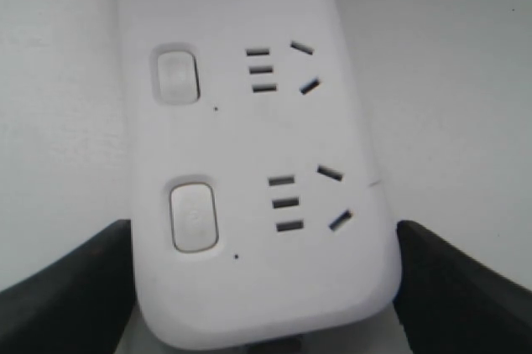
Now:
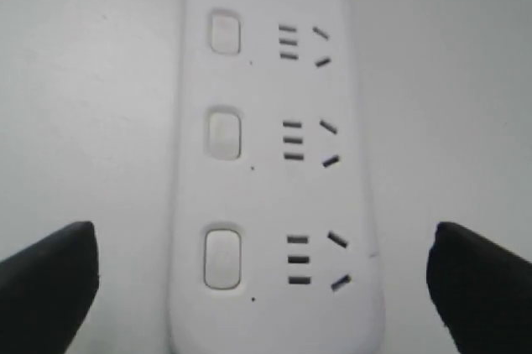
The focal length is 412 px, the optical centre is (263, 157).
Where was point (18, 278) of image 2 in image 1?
on the gripper
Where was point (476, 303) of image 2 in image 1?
on the gripper
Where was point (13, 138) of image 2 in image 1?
out of view
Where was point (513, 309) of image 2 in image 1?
on the gripper
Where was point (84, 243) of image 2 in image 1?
on the gripper
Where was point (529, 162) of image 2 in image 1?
out of view
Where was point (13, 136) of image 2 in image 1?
out of view
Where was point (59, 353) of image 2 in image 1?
on the gripper
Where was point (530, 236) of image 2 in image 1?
out of view
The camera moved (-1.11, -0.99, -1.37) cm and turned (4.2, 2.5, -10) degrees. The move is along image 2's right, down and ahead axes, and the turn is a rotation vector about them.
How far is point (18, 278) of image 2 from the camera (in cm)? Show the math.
Same point in image 1: it moves with the camera, so can't triangulate
Estimated depth ≈ 8.5 cm
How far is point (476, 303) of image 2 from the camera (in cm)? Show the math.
Same point in image 1: it moves with the camera, so can't triangulate
Estimated depth ≈ 10.0 cm
